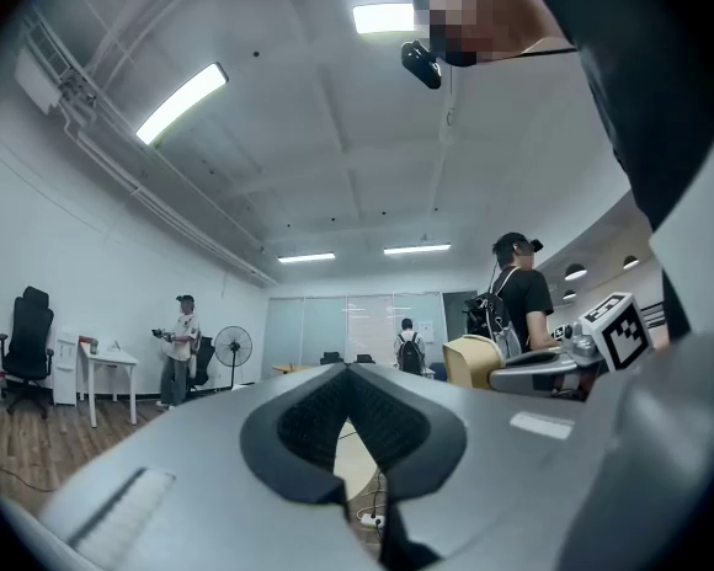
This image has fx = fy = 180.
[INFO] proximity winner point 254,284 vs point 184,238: point 184,238
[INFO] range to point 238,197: 10 feet
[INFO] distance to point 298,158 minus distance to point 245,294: -6 feet
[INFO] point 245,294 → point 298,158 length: 12 feet
